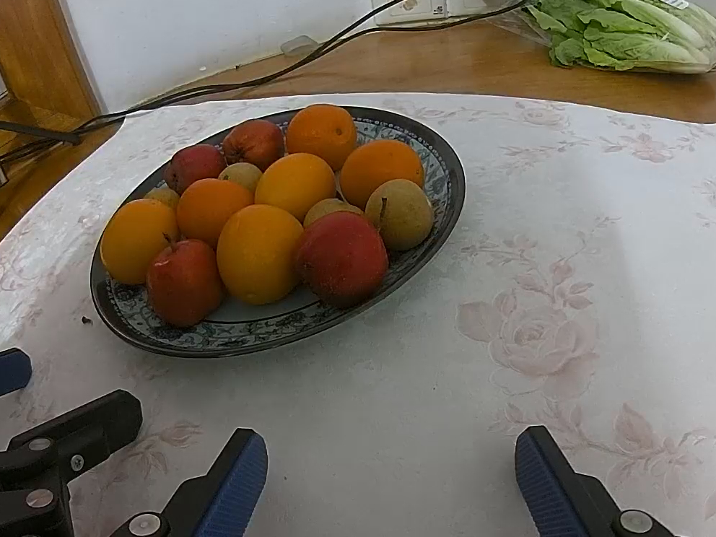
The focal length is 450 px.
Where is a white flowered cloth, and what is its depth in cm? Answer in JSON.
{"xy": [670, 294], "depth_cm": 15.1}
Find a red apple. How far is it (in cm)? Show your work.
Position in the image: (341, 259)
Edge pixels: (310, 226), (375, 291)
Apparent size = sqrt((375 - 310)^2 + (291 - 226)^2) = 92 px
Physical size ≈ 3.0 cm
Distance from the camera = focal length * physical size / apparent size = 450 * 3.0 / 92 = 14.7 cm
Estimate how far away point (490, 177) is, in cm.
20.8
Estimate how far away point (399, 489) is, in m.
0.120
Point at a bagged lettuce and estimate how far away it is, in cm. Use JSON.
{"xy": [602, 24], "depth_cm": 30.3}
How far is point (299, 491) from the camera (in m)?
0.121
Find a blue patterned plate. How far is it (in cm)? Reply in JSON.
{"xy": [237, 327], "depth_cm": 15.5}
